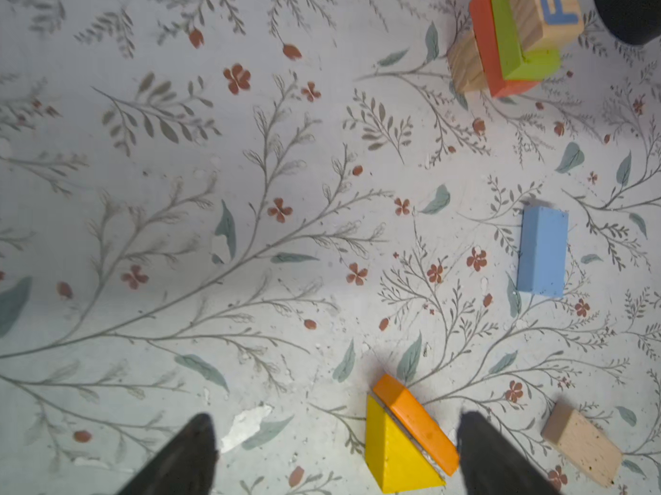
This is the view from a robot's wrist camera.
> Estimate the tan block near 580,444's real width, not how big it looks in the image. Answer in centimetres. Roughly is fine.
roughly 3 centimetres
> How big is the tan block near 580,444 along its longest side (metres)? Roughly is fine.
roughly 0.06 metres
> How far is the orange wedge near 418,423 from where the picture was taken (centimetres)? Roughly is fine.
roughly 19 centimetres
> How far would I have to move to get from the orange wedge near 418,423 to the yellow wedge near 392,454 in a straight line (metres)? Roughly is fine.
roughly 0.02 metres
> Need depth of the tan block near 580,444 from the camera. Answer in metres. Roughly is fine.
roughly 0.23 metres
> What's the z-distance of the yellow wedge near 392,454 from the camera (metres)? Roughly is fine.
roughly 0.18 metres
